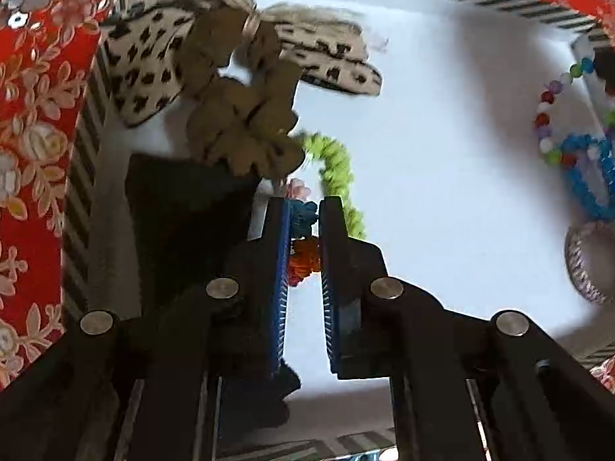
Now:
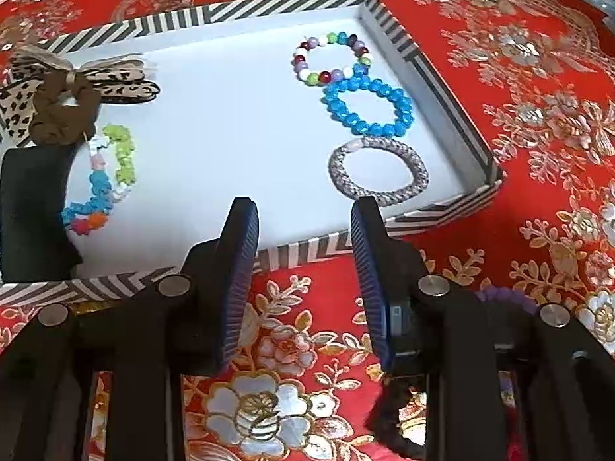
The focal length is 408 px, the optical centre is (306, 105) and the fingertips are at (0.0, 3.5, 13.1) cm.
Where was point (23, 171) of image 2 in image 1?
[182, 215]
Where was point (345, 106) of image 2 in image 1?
[578, 171]
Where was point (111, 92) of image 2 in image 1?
[318, 70]
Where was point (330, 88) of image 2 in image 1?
[568, 144]
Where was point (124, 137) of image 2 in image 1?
[338, 160]
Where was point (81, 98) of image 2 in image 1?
[268, 70]
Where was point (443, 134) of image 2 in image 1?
out of view
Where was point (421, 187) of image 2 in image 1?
out of view
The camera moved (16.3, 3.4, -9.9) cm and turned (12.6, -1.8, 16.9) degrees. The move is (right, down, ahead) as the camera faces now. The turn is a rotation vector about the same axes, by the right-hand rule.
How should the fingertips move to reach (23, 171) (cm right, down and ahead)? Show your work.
Same point in image 1: (182, 215)
Lens distortion: too large to triangulate
Estimated depth ≈ 21.1 cm
Right of the camera ≈ -18.0 cm
Down from the camera ≈ 4.2 cm
From the fingertips = (right, down, depth) - fingertips = (-18.0, 4.2, 21.1) - (0.0, 3.5, 13.1) = (-18.0, 0.7, 8.0) cm
Would the fingertips close on that exact spot? no
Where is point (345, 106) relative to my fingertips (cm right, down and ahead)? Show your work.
Same point in image 1: (578, 171)
Lens distortion: too large to triangulate
Estimated depth ≈ 29.4 cm
Right of the camera = (x - centre x) * depth / focal length = (345 - 306) * 29.4 / 408 = 2.8 cm
Down from the camera = (y - centre y) * depth / focal length = (106 - 105) * 29.4 / 408 = 0.1 cm
From the fingertips = (right, down, depth) - fingertips = (2.8, 0.1, 29.4) - (0.0, 3.5, 13.1) = (2.8, -3.4, 16.3) cm
Would the fingertips close on that exact spot? no
